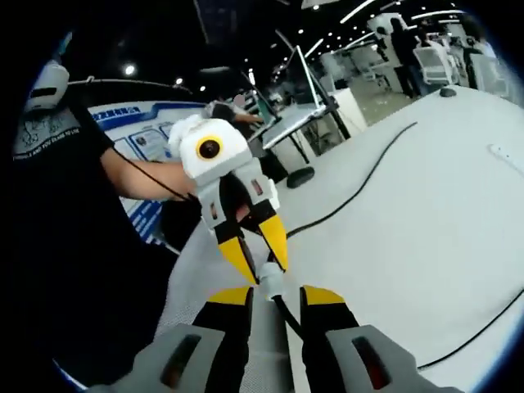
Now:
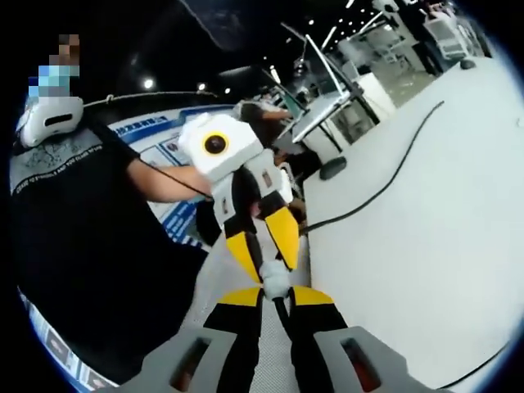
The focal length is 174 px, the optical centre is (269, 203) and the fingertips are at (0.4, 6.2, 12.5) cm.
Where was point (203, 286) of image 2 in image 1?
[176, 287]
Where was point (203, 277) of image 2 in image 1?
[176, 278]
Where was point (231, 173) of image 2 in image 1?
[218, 179]
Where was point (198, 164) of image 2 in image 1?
[188, 166]
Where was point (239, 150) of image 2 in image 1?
[230, 156]
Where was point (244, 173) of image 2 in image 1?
[232, 179]
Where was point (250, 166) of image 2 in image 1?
[238, 173]
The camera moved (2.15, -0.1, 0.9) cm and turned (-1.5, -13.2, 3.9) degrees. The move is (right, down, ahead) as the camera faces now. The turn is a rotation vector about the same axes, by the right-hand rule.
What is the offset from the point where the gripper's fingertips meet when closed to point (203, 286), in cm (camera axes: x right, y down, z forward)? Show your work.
In image 1: (176, 287)
Lens distortion: too large to triangulate
Estimated depth ~ 25.3 cm
Right of the camera ~ -11.1 cm
Down from the camera ~ 13.9 cm
From the fingertips = (right, down, depth) - fingertips = (-11.1, 13.9, 25.3) - (0.4, 6.2, 12.5) = (-11.5, 7.7, 12.8) cm
If I closed now, would that point be between the fingertips? no
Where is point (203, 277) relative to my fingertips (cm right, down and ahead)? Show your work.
In image 1: (176, 278)
Lens distortion: too large to triangulate
Estimated depth ~ 26.3 cm
Right of the camera ~ -11.3 cm
Down from the camera ~ 12.8 cm
From the fingertips = (right, down, depth) - fingertips = (-11.3, 12.8, 26.3) - (0.4, 6.2, 12.5) = (-11.7, 6.6, 13.8) cm
If I closed now, would that point be between the fingertips? no
